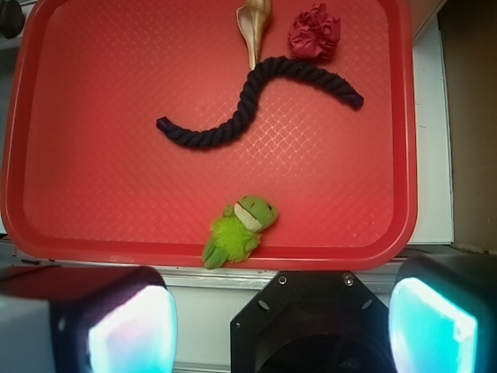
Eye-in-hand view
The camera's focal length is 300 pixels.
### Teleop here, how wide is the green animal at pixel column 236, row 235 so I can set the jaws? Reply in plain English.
A gripper closing on the green animal at pixel column 236, row 235 needs an opening of about 0.041 m.

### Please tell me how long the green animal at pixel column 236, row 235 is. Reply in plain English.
Along its longest axis, the green animal at pixel column 236, row 235 measures 0.075 m.

